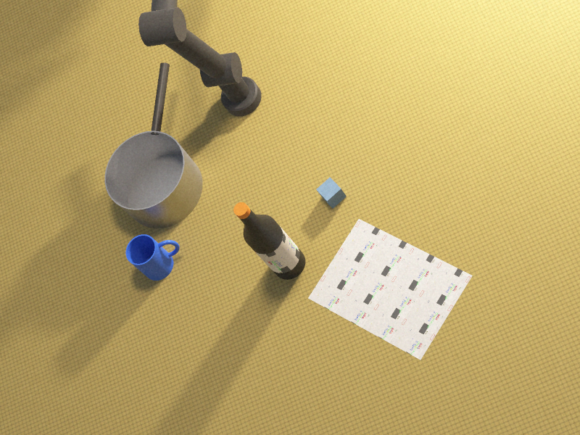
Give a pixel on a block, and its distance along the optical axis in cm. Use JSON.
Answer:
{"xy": [331, 193], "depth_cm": 292.0}

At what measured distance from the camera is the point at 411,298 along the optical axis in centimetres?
280.1

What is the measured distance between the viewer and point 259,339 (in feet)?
9.45

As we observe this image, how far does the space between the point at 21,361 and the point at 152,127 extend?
620 mm

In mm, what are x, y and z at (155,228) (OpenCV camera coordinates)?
(-314, 25, 3083)

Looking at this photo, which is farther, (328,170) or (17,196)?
(17,196)

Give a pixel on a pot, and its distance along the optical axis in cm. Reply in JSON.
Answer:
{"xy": [154, 172], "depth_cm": 314.7}

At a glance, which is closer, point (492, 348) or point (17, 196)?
point (492, 348)

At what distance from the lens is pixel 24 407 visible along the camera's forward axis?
118.45 inches

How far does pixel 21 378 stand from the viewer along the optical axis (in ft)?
9.98

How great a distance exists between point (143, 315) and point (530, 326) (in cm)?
87.8

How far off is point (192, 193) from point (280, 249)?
343mm

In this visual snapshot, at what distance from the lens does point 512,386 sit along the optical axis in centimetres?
265.1

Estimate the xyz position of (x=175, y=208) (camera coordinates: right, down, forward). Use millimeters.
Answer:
(-262, -21, 3020)

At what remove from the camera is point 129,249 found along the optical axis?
2980mm

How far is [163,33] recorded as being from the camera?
2.70m

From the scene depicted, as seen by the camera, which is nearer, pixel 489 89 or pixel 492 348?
pixel 492 348

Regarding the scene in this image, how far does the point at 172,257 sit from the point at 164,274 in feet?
0.15

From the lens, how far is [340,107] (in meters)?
3.05
